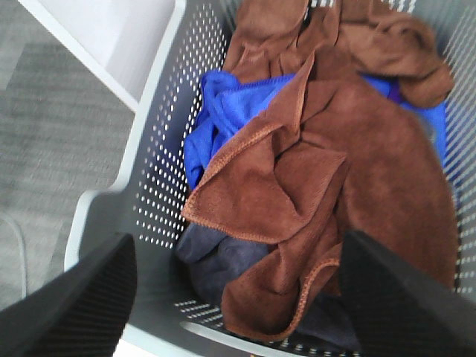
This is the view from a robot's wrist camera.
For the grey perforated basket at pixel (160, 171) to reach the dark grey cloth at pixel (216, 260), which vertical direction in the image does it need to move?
Down.
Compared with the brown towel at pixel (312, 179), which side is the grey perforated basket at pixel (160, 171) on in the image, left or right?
Left.
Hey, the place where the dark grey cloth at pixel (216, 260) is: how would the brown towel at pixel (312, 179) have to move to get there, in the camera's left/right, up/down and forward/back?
7.8cm to the left, 7.7cm down and 5.4cm forward.
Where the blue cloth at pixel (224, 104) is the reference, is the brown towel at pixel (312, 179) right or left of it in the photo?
Right.
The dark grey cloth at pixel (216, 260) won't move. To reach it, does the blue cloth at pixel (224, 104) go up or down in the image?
Down.
